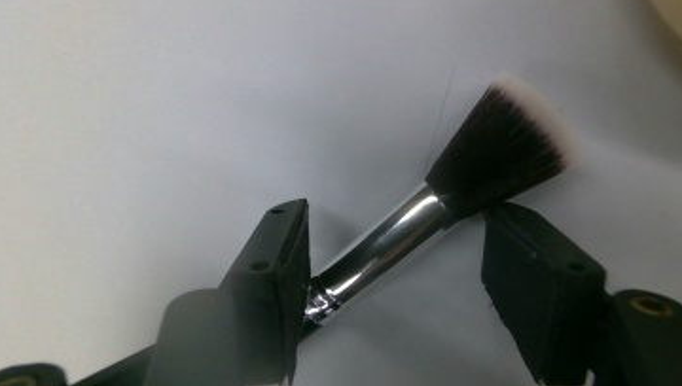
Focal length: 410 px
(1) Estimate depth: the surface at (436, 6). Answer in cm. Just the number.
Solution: 10.4
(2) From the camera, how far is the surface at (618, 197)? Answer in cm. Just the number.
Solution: 9.7
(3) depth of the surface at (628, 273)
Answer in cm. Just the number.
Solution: 9.7
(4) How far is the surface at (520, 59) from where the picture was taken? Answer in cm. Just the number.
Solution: 10.0
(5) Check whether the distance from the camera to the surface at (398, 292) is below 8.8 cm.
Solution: no
